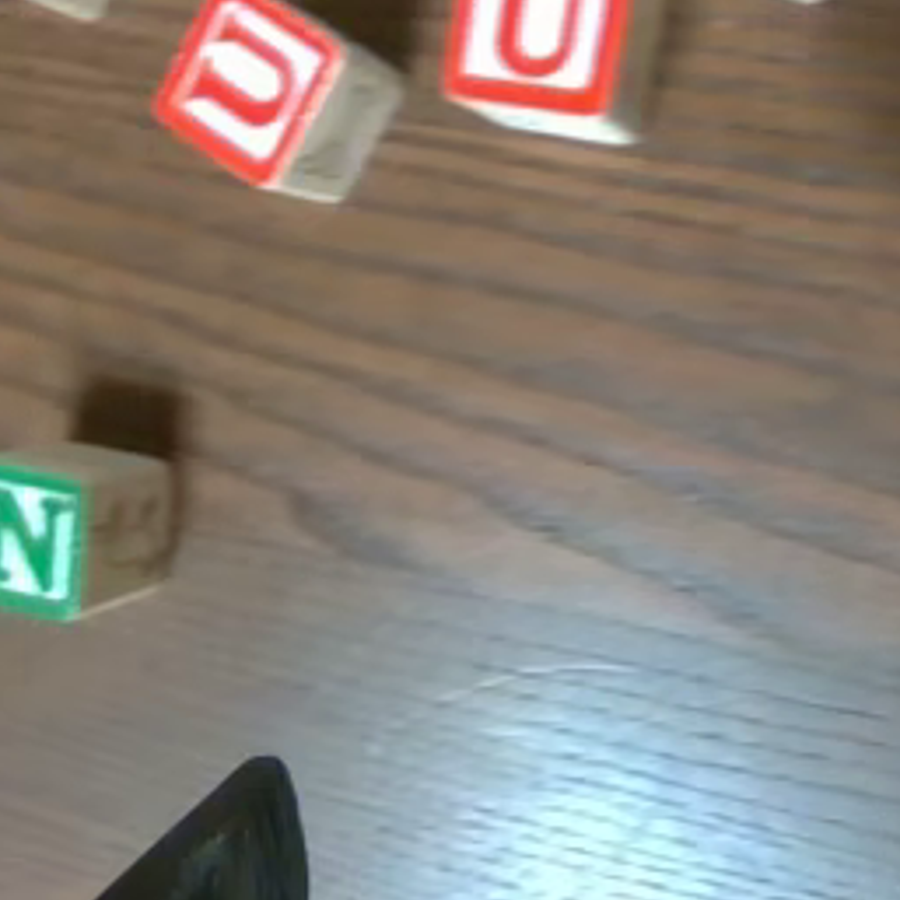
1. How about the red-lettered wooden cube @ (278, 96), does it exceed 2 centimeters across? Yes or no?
yes
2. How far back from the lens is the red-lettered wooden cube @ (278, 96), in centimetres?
roughly 20.9 centimeters
